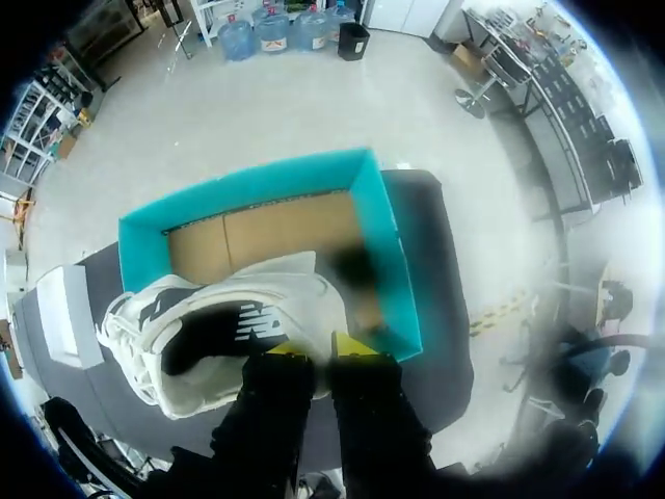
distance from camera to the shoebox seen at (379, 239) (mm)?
317 mm
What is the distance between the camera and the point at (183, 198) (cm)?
26 cm
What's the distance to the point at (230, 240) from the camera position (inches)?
15 in
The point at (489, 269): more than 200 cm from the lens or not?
no
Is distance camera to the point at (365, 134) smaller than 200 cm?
yes
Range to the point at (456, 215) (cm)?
126 cm
